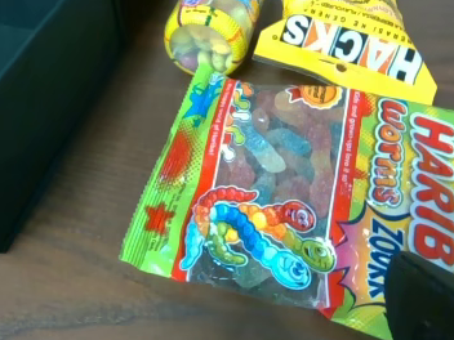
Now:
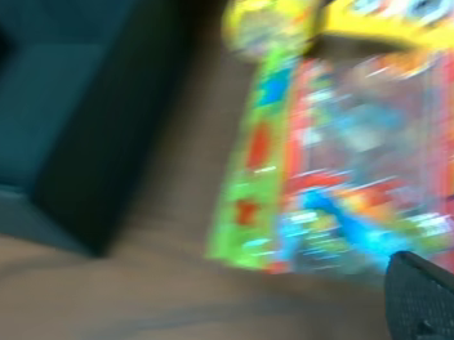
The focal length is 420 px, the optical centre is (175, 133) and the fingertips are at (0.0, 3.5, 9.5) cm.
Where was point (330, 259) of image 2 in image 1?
[229, 271]
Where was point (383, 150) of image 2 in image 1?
[290, 174]
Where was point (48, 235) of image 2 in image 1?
out of view
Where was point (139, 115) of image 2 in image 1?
[64, 109]
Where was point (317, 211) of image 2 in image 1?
[223, 225]
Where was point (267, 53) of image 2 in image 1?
[197, 67]
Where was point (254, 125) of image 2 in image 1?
[176, 135]
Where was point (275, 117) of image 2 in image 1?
[196, 130]
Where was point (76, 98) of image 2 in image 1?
out of view
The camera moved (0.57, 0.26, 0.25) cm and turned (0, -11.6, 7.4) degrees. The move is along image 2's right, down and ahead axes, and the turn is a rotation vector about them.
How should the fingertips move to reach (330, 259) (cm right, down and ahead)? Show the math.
Same point in image 1: (229, 271)
Lens distortion: small
With the camera's turn undone = (229, 271) rotated by (0, 11.6, -7.4) degrees = (338, 264)
Shift in x = 338 - 330 = 8 px, too small to triangulate
Depth by eye ≈ 19.1 cm
Right of the camera = (x - centre x) * depth / focal length = (330 - 175) * 19.1 / 420 = 7.0 cm
Down from the camera = (y - centre y) * depth / focal length = (259 - 133) * 19.1 / 420 = 5.7 cm
From the fingertips = (right, down, depth) - fingertips = (7.0, 5.7, 19.1) - (0.0, 3.5, 9.5) = (7.0, 2.2, 9.6) cm
Between the fingers? no
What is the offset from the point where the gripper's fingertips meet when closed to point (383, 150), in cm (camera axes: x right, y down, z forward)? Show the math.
Same point in image 1: (290, 174)
Lens distortion: small, but the parallax is too slight for a reliable depth
Depth by eye ≈ 20.4 cm
Right of the camera = (x - centre x) * depth / focal length = (383 - 175) * 20.4 / 420 = 10.1 cm
Down from the camera = (y - centre y) * depth / focal length = (150 - 133) * 20.4 / 420 = 0.8 cm
From the fingertips = (right, down, depth) - fingertips = (10.1, 0.8, 20.4) - (0.0, 3.5, 9.5) = (10.1, -2.7, 10.9) cm
Between the fingers? no
